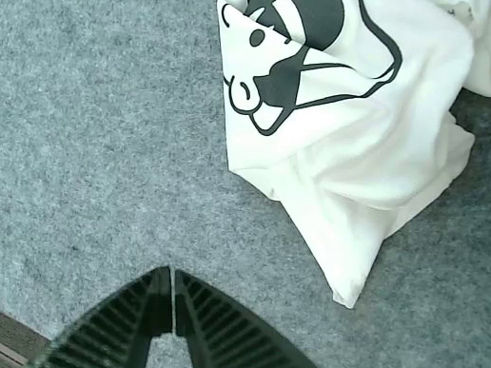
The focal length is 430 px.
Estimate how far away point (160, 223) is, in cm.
30.7
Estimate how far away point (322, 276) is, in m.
0.271
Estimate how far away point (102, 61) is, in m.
0.316
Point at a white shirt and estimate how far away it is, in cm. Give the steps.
Location: (340, 120)
Edge pixels: (226, 142), (473, 142)
Apparent size = 473 - 226 = 247 px
Physical size ≈ 13.3 cm
Depth = focal length × physical size / apparent size = 430 × 13.3 / 247 = 23.2 cm
